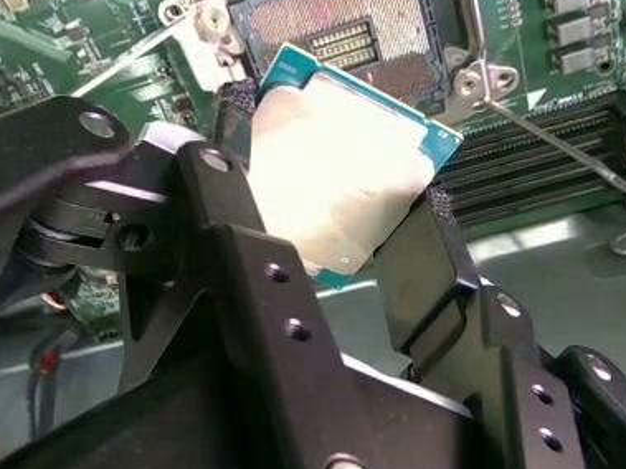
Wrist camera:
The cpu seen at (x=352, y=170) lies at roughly 150 millimeters from the camera.
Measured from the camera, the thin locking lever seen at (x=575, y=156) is 227 millimeters away.
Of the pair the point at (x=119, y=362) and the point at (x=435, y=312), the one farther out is the point at (x=119, y=362).
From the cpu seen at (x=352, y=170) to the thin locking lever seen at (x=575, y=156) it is 112 millimeters.
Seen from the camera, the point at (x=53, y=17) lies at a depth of 199 millimeters.
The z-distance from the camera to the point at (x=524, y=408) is 94 millimeters.
